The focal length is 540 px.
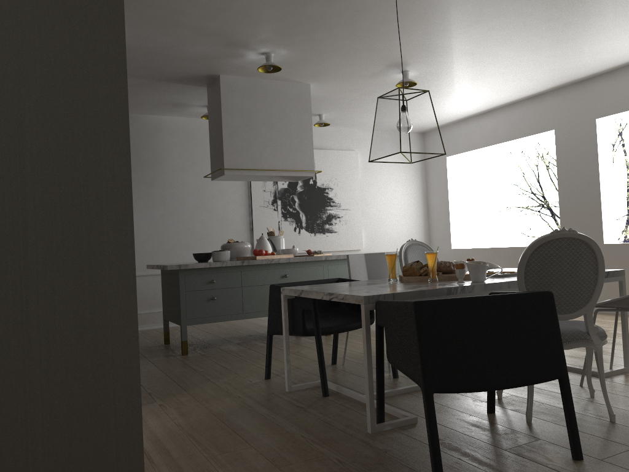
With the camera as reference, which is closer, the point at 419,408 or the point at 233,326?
the point at 419,408

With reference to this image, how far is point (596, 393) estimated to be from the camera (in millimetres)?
2712

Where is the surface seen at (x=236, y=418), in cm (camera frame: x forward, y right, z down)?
(261, -38, 87)

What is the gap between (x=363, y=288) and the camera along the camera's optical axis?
2719 mm

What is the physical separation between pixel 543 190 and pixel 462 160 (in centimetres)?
147

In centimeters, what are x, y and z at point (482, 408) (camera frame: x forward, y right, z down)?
(257, 79, 81)

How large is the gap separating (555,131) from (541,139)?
0.67m

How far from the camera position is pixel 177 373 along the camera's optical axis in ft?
12.0

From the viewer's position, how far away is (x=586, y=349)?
8.74ft

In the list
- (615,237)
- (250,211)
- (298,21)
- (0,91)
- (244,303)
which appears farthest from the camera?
(250,211)

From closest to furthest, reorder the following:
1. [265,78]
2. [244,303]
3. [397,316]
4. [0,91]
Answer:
[0,91], [397,316], [244,303], [265,78]

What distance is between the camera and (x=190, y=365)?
3.89m

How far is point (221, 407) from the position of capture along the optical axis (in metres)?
2.81

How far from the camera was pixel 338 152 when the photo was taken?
715 cm

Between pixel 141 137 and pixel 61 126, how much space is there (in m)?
5.66

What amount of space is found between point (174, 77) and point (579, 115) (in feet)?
13.4

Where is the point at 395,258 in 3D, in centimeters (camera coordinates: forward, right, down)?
(306, 46, 13)

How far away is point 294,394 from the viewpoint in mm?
2978

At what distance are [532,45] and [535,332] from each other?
3.32 metres

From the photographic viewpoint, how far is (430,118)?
6954mm

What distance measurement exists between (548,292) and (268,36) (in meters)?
2.87

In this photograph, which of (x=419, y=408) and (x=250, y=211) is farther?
(x=250, y=211)

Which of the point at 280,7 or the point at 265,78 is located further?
the point at 265,78
